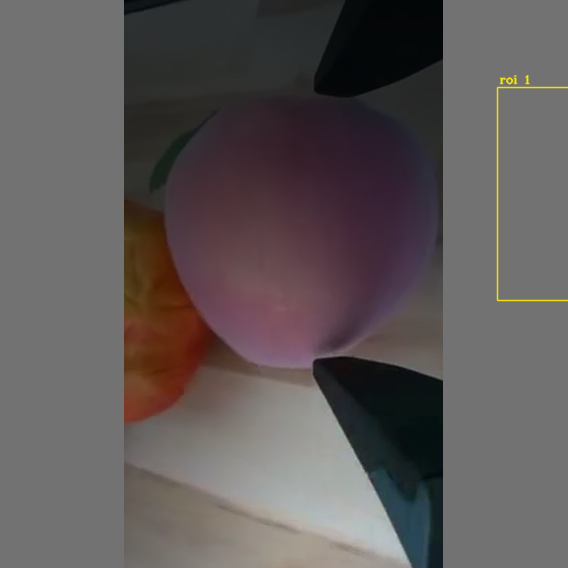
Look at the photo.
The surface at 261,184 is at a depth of 3.8 inches.
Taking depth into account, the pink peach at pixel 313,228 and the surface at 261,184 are 0.6 inches apart.
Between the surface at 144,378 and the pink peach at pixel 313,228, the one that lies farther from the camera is the surface at 144,378.
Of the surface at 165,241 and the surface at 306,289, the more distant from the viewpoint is the surface at 165,241.
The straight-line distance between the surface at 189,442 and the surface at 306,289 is 4.0 inches.
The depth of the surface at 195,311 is 5.5 inches.
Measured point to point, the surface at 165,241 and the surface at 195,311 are 1.0 inches apart.
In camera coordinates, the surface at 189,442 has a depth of 6.6 inches.
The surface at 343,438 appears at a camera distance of 5.9 inches.
